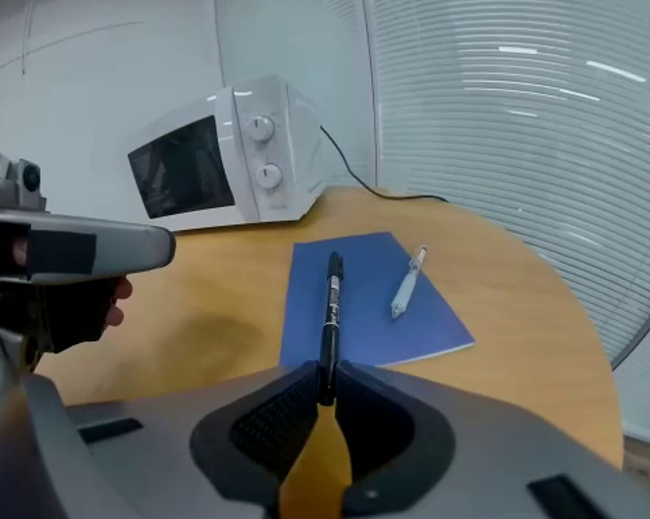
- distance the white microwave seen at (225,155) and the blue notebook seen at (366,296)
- 11.9 in
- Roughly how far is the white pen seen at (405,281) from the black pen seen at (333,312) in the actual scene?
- 3.4 in
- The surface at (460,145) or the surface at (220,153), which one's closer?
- the surface at (220,153)
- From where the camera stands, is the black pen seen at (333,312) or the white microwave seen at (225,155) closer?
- the black pen
